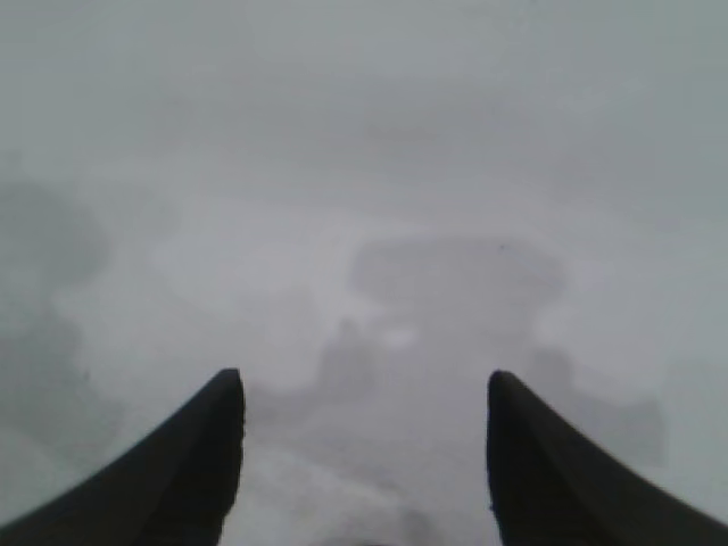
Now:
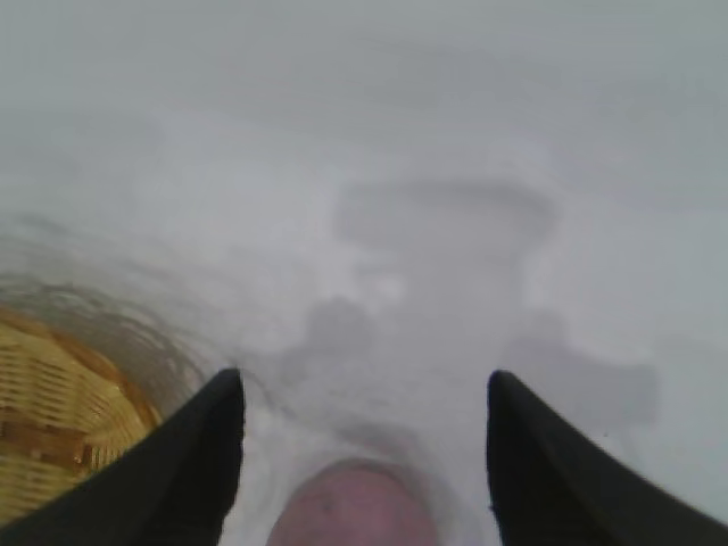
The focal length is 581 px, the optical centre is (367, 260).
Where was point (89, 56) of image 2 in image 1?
[109, 159]
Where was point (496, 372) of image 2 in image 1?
on the gripper
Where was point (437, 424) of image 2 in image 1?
[449, 508]
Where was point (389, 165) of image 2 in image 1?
[391, 251]
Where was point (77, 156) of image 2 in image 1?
[97, 252]
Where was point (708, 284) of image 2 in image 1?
[707, 359]
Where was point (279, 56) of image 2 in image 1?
[285, 154]
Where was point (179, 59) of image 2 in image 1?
[192, 160]
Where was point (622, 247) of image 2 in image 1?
[620, 324]
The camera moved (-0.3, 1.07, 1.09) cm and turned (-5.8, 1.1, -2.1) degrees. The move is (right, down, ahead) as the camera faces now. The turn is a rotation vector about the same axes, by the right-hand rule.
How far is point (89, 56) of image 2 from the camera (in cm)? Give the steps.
Match in image 1: (109, 159)
Lens distortion: small
Without the rotation = (109, 159) rotated by (5.8, -1.1, 2.1) degrees = (94, 86)
Disparity in y = 86 - 56 = 30 px
Pixels from centre = 86 - 260 = -174 px
Depth = (focal length * move down - pixels from centre * move ahead) / disparity = (581 * 1.07 - (-174) * 1.09) / 30 = (621.67 - (-189.66)) / 30 = 811.33 / 30 = 27.0 cm
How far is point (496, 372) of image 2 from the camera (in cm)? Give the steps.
Match in image 1: it moves with the camera, so can't triangulate
Depth by eye ~ 24.2 cm
